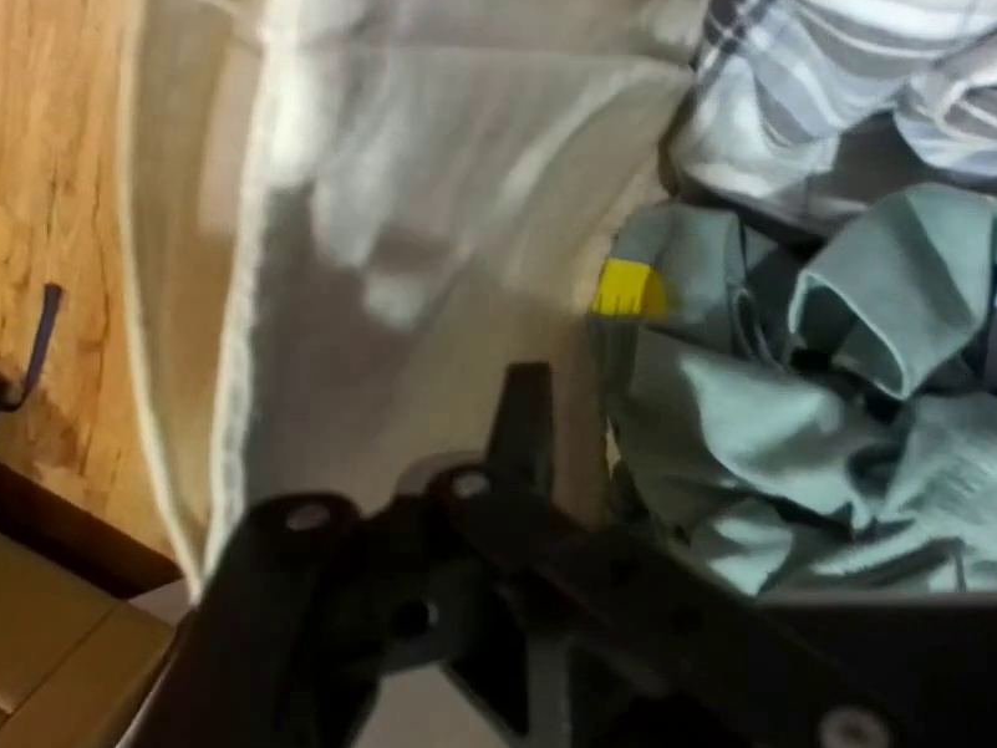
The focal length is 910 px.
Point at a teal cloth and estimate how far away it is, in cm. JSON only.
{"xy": [830, 467], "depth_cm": 23.2}
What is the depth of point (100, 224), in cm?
120.9
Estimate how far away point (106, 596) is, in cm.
145.4
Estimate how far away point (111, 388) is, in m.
1.365
